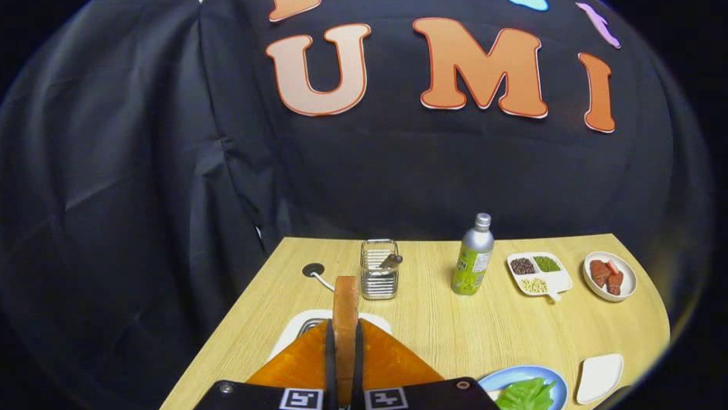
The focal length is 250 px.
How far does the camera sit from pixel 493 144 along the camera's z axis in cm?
61.0

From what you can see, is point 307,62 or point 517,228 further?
point 517,228

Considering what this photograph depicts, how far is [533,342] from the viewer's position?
31.8cm

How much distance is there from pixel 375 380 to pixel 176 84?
91.6 cm

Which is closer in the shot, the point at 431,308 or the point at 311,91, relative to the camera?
the point at 431,308

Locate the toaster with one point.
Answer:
(299, 328)

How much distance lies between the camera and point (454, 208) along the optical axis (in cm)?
72.6

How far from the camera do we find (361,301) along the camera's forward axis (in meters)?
0.478

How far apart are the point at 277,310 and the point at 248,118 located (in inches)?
26.42

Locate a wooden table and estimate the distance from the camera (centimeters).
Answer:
(446,323), 40.4 centimeters

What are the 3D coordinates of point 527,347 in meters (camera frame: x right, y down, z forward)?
(0.301, 0.282, 0.311)

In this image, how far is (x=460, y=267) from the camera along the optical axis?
1.491ft

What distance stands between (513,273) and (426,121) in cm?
48.4

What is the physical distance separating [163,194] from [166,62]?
499mm

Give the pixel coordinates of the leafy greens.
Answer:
(526, 403)

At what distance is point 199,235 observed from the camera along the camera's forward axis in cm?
69.5

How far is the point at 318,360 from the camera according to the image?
0.295 ft

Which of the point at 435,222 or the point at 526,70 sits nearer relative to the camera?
the point at 526,70

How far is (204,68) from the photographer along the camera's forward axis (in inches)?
24.14

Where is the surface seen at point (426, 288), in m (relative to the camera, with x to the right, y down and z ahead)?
(0.136, 0.202, 0.502)
